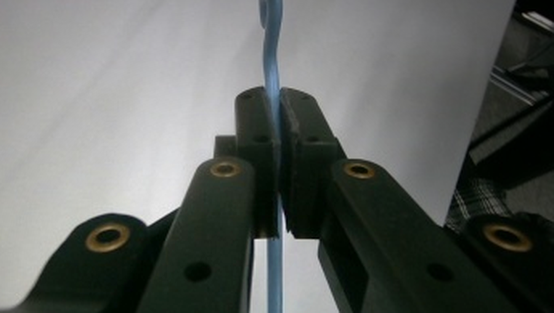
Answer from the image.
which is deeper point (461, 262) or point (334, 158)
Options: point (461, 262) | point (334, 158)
point (334, 158)

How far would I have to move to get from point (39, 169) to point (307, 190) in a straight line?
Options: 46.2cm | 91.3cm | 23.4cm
23.4cm

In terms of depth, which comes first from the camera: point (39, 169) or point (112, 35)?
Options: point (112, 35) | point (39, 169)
point (39, 169)

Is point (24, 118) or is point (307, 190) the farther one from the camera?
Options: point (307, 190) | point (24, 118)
point (24, 118)

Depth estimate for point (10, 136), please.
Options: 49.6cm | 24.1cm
24.1cm

